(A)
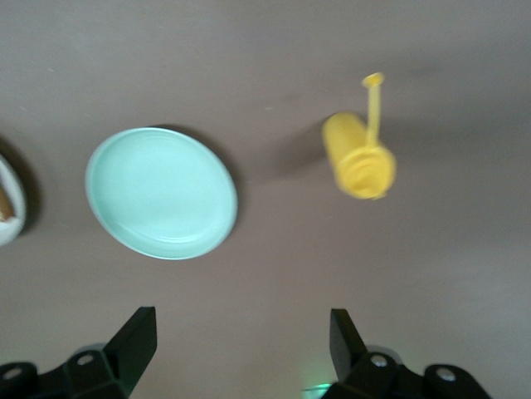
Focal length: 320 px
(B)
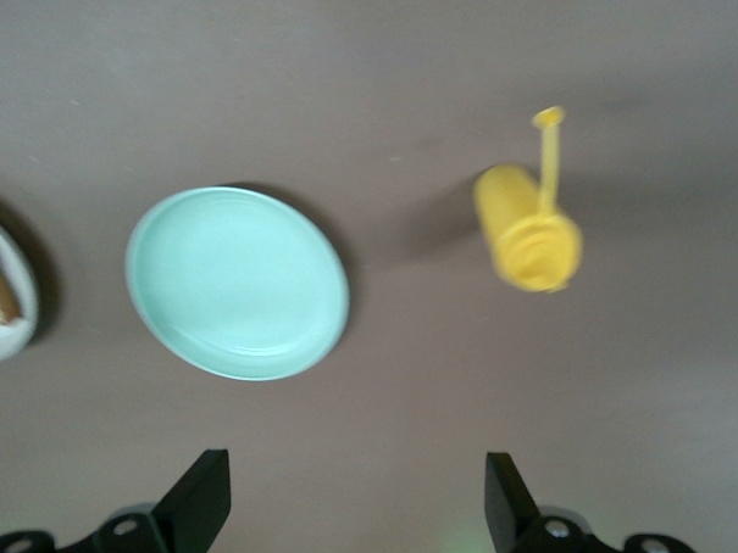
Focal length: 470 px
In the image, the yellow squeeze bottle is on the right.
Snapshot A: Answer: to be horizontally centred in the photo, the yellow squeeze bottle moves left.
